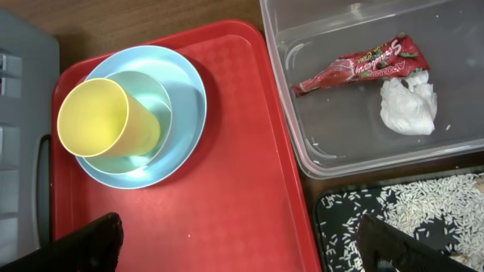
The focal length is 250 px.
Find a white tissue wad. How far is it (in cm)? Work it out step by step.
Location: (408, 106)
Edges: (408, 77), (408, 134)
Span in the image = 134 - 77 = 57 px
Physical span: about 5.8 cm
Depth = focal length * physical span / span in the image = 250 * 5.8 / 57 = 25.4 cm
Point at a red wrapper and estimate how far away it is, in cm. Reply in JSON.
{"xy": [355, 69], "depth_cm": 26.2}
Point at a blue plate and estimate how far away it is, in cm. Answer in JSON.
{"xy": [193, 98], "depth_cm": 30.7}
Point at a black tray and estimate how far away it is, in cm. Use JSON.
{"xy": [333, 226], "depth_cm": 25.2}
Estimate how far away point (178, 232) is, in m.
0.279
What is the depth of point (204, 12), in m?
0.340
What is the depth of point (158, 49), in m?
0.315
